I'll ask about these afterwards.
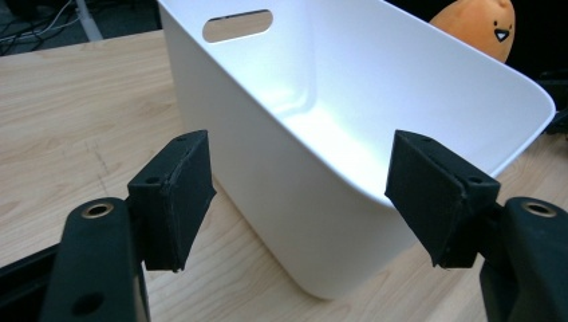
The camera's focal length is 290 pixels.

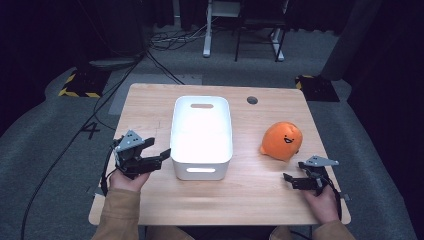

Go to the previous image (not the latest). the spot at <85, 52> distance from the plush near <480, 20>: 51.7 centimetres.
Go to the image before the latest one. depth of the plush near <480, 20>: 35.5 centimetres.
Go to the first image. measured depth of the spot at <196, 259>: 23.6 centimetres.
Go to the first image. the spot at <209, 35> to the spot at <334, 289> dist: 43.2 centimetres.
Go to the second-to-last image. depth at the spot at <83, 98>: 33.7 centimetres.
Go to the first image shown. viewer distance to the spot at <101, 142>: 29.9 centimetres.
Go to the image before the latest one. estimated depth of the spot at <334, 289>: 19.8 centimetres.
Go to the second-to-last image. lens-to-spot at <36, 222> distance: 23.5 centimetres.
